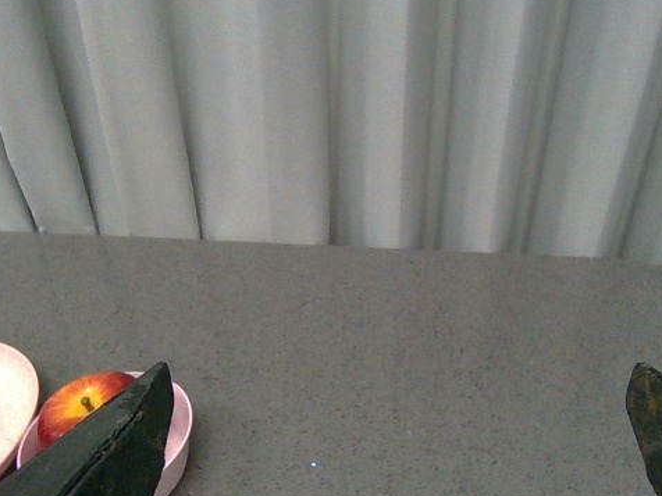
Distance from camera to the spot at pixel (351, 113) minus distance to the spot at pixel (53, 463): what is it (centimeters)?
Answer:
59.2
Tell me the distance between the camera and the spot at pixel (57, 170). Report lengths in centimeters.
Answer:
71.1
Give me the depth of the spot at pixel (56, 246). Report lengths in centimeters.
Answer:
73.8
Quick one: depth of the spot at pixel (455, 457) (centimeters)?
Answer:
43.1
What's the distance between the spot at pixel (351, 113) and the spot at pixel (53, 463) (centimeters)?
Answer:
62.4
